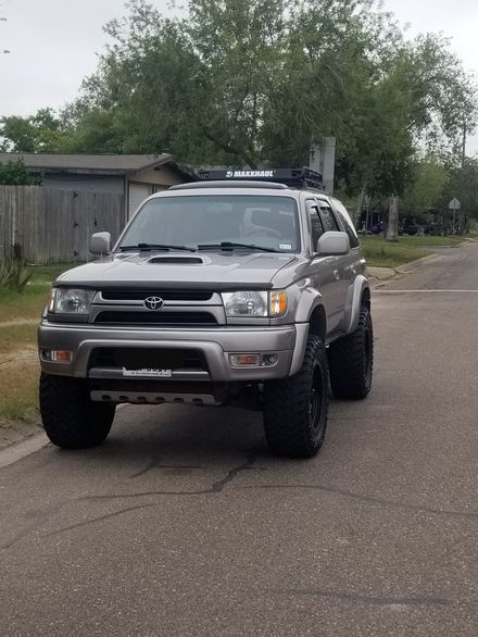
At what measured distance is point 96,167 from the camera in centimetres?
2969

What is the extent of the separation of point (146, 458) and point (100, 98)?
5788 cm

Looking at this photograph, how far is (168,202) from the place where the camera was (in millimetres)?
7882

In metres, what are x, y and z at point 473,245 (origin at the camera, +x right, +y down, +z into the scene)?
(15.74, -4.93, 63.23)

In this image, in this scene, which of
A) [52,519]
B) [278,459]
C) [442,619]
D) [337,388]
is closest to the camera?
[442,619]

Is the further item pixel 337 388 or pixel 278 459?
pixel 337 388

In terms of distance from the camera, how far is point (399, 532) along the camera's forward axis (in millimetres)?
5165

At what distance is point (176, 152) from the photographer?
25.6 metres

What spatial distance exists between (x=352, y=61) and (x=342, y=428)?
19053mm

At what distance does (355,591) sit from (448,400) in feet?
16.2

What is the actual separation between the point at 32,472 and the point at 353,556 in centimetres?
265

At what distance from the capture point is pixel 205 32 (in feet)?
81.3

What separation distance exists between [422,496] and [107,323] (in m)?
2.37

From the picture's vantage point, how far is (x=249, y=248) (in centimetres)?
719

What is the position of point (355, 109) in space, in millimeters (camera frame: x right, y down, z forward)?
(3455, -6187, 27782)

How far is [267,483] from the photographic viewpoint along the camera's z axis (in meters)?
6.13

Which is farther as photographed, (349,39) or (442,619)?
(349,39)

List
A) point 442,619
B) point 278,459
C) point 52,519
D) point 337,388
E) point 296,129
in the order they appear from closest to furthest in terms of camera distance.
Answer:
point 442,619 < point 52,519 < point 278,459 < point 337,388 < point 296,129

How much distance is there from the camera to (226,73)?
23.5 meters

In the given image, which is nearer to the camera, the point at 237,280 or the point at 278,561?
the point at 278,561

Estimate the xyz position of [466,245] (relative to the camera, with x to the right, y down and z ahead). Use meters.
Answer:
(15.09, -4.86, 62.38)

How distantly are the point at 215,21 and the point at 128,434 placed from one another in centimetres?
1904

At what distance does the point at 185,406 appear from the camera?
8820 millimetres
